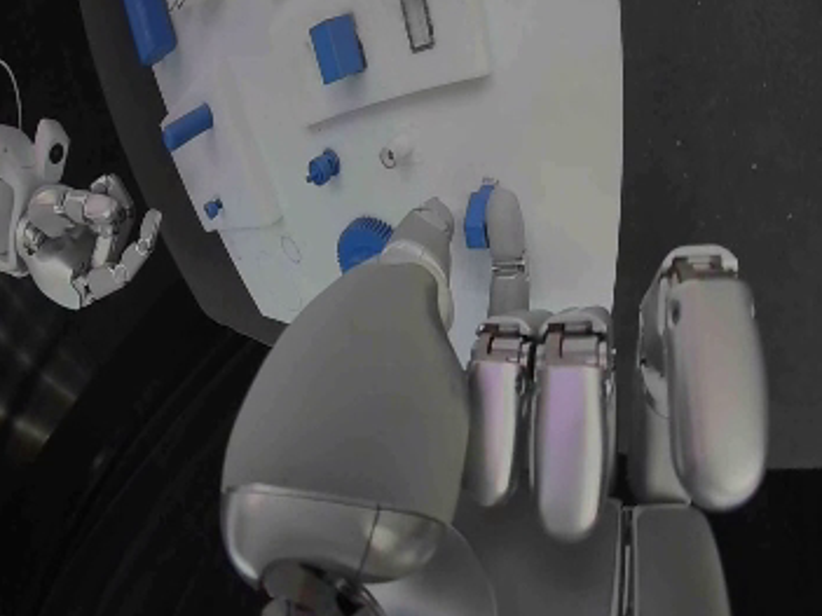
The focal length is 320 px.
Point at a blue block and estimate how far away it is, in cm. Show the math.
Pixel: (340, 55)
Endpoints: (328, 19), (345, 75)
Size in pixels = sqrt((345 - 328)^2 + (75 - 19)^2) = 59 px
Actual size ≈ 2.2 cm
Distance = focal length * actual size / size in pixels = 320 * 2.2 / 59 = 11.9 cm
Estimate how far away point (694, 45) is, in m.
0.085
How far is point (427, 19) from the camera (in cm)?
11.2
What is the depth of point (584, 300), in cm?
15.9
